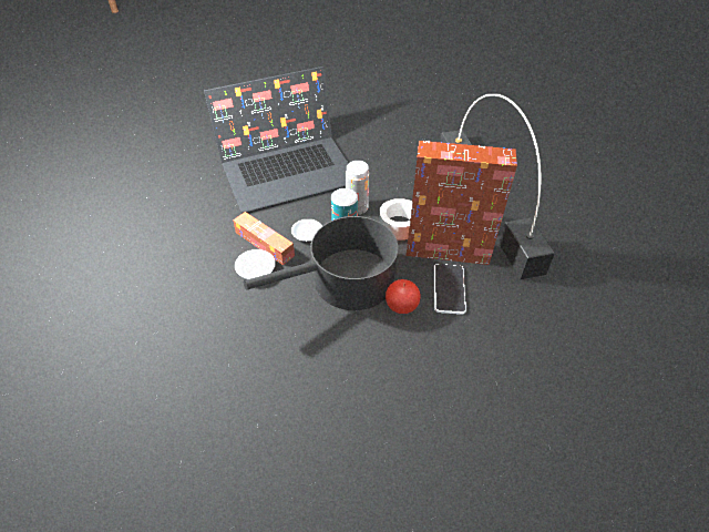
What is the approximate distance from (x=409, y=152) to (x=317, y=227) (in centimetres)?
43.1

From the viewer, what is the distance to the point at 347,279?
119.3cm

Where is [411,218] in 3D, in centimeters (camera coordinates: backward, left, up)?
(-129.9, -13.4, 11.1)

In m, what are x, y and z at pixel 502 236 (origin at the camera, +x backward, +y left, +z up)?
(-1.397, -0.373, 0.075)

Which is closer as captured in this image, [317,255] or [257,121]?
[317,255]

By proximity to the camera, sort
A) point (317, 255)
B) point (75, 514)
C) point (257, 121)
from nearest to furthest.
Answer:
point (75, 514) < point (317, 255) < point (257, 121)

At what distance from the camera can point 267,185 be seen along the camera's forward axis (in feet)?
5.103

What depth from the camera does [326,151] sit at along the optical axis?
1665 millimetres

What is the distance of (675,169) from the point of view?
163.8 centimetres

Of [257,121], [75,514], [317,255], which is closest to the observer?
[75,514]

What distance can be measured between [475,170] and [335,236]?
37.7cm

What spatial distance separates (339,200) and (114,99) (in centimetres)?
102.8

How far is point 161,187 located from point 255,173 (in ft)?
0.886

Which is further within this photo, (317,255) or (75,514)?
(317,255)

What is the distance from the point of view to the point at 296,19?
228.8 cm

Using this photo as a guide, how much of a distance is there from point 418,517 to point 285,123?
1135mm

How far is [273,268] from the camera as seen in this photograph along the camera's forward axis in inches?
52.22

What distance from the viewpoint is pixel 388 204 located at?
57.18 inches

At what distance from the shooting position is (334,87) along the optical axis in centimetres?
193.4

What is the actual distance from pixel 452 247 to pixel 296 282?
39.0 cm

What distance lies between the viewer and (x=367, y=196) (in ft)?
4.788

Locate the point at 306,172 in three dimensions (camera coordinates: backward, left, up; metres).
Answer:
(-1.597, 0.140, 0.272)
